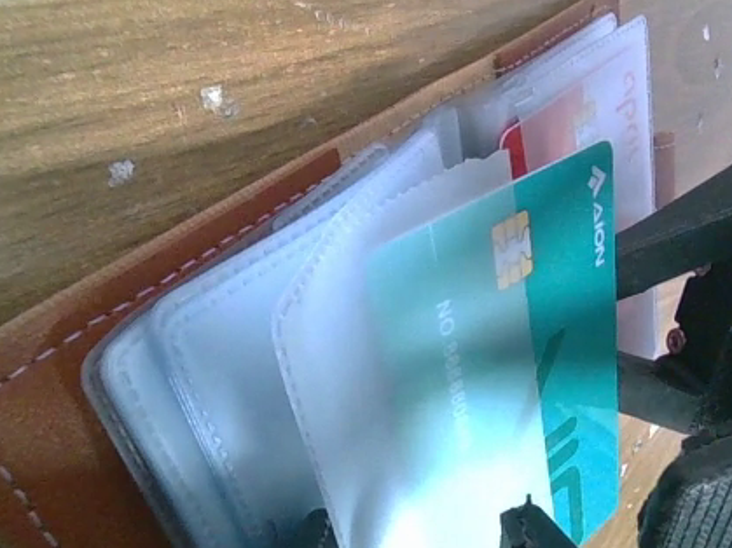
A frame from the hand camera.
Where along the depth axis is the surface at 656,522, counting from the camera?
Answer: ~7.9 centimeters
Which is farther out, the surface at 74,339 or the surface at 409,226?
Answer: The surface at 409,226
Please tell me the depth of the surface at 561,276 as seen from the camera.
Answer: ~11.4 centimeters
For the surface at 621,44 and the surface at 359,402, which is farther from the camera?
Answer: The surface at 621,44
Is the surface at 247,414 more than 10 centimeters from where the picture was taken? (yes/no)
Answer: No
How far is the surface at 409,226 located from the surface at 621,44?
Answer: ~7.7 centimeters
